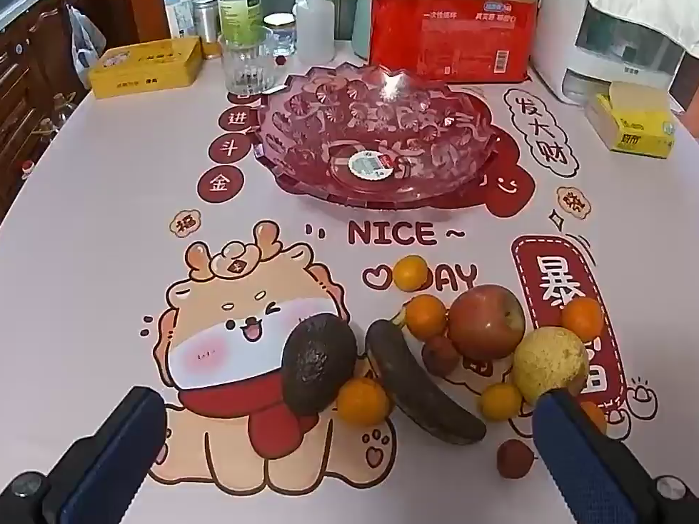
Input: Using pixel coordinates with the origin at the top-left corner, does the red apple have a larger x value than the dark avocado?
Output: yes
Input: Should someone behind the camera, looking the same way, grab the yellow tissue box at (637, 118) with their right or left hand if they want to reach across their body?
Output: left
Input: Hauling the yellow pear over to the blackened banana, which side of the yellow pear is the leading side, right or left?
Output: left
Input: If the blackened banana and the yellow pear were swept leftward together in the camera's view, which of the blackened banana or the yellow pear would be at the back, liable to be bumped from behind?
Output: the yellow pear
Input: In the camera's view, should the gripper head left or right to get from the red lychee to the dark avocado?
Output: left
